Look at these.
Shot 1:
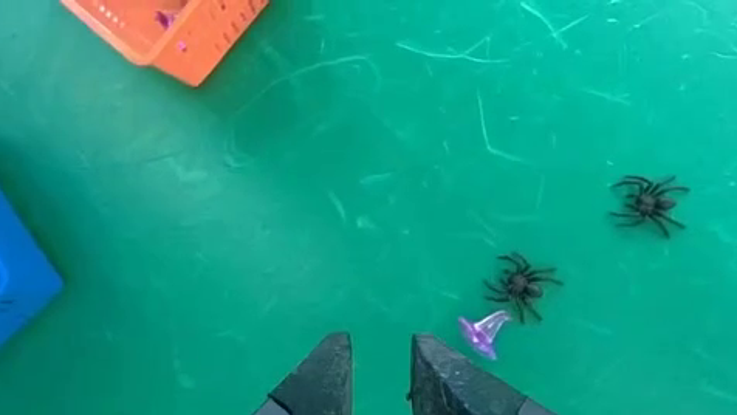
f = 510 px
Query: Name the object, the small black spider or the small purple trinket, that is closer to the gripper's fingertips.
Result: The small purple trinket
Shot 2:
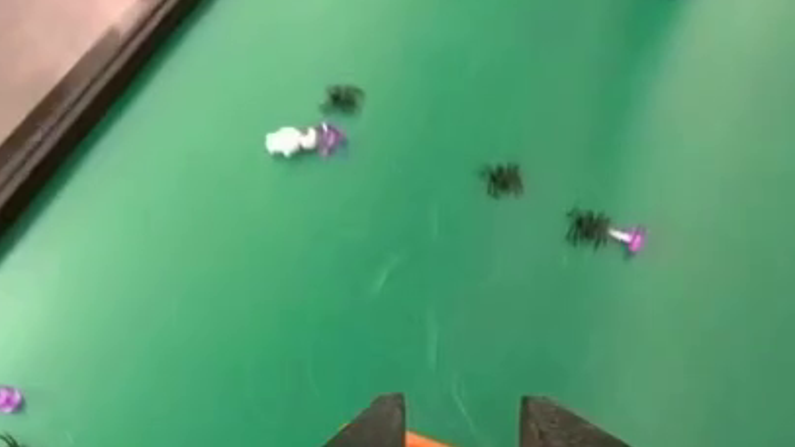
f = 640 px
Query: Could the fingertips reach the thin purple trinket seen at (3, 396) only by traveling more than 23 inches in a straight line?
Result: No
